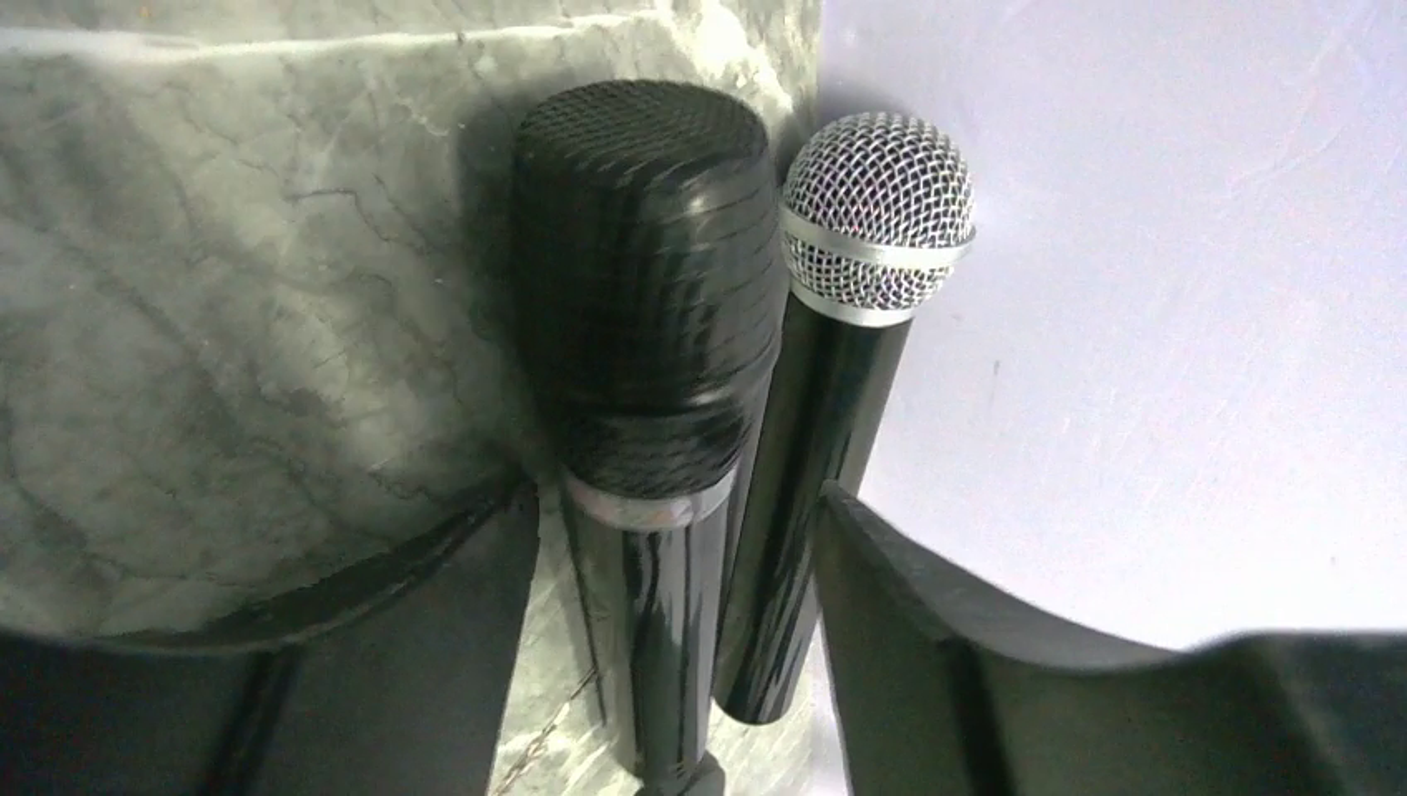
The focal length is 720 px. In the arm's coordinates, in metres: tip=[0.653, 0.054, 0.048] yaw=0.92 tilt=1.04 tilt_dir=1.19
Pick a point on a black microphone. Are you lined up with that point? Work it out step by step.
Black microphone: pixel (876, 191)
Spot straight below the gripper: (672, 486)
Error right in the image ≈ 0.070 m
Error up in the image ≈ 0.043 m
Image right, in the arm's axes = (cos(yaw), sin(yaw)) = (cos(0.92), sin(0.92)) = (0.606, 0.796)
Image up, in the arm's axes = (-sin(yaw), cos(yaw)) = (-0.796, 0.606)
Move = error right × image right + error up × image up = 0.070 × (0.606, 0.796) + 0.043 × (-0.796, 0.606) = (0.008, 0.082) m
Target = tip + move = (0.653, 0.054) + (0.008, 0.082) = (0.661, 0.136) m
Distance to move = √(0.008² + 0.082²) = 0.082 m
Lined up (within 0.02 m)? 0.082 ≥ 0.02, so no
